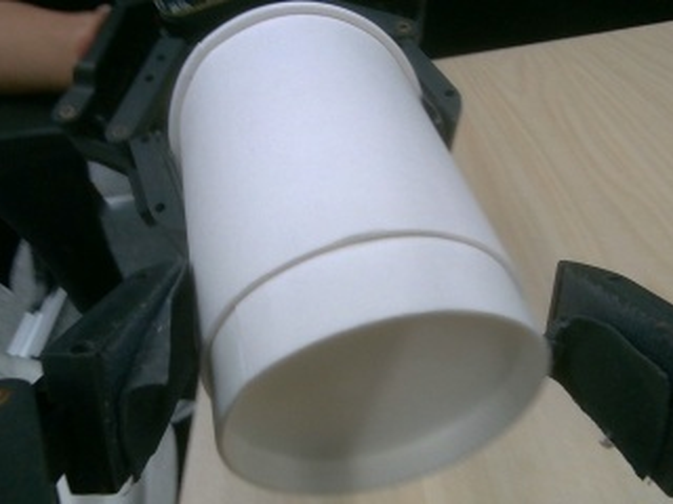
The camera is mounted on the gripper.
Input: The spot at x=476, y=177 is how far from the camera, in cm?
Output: 31.5
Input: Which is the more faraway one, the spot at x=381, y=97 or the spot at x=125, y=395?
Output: spot at x=381, y=97
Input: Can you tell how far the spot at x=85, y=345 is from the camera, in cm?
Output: 6.1
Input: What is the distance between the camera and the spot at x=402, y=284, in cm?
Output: 6.3
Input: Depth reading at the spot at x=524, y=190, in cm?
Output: 30.1
